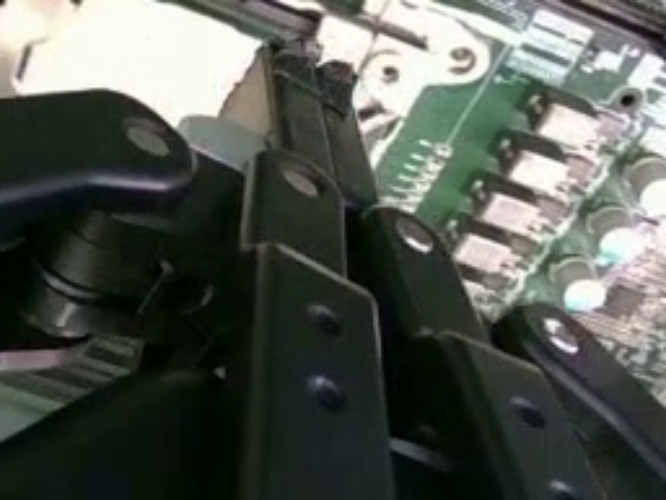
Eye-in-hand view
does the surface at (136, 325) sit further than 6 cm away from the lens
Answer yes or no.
Yes.
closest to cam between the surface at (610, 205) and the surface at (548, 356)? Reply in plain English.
The surface at (548, 356) is closer to the camera.
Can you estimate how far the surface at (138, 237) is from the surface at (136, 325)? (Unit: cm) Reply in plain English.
I get 1.0 cm.
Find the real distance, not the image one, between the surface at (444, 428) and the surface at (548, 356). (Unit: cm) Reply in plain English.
Around 2.6 cm.
